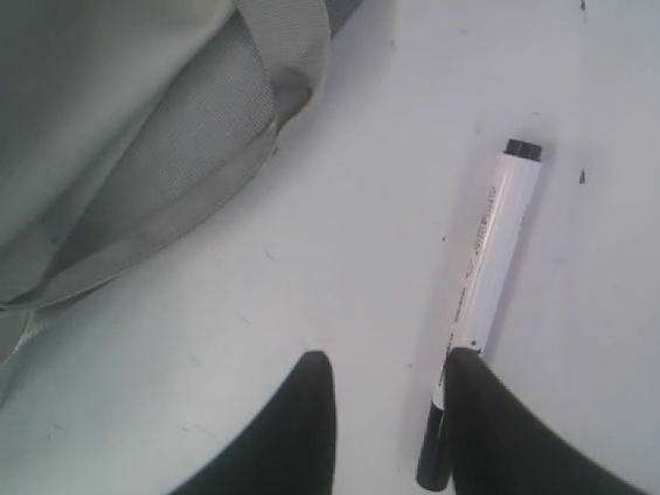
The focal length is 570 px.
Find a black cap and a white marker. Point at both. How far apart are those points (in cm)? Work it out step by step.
Black cap: at (518, 148), depth ≈ 20.9 cm
White marker: at (512, 187), depth ≈ 21.5 cm
Gap in the image plane ≈ 1.3 cm
Depth gap = 21.5 - 20.9 = 0.6 cm
Straight-line distance = √(gap in the image plane² + depth gap²) = √(1.3² + 0.6²) = 1.4 cm
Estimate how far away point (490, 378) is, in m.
0.102
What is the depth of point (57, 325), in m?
0.259
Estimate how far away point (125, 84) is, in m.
0.217
